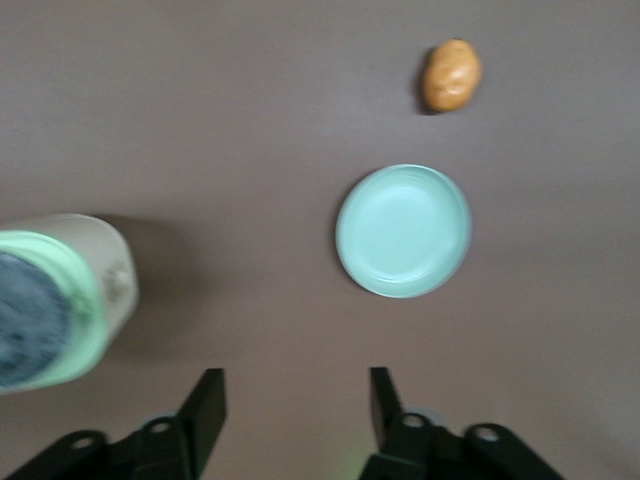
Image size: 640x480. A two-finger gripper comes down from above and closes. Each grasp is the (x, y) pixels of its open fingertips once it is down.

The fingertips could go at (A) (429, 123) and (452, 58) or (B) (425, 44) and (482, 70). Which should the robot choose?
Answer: B

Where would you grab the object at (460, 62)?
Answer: [[421, 58], [472, 94]]

